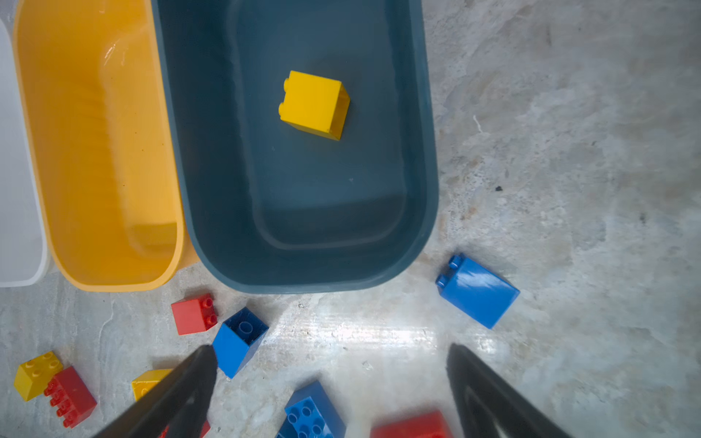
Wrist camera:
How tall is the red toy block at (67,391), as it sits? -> 2.3 centimeters
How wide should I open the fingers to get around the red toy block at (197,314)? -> 4.1 centimeters
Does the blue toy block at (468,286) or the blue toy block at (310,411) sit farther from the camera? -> the blue toy block at (310,411)
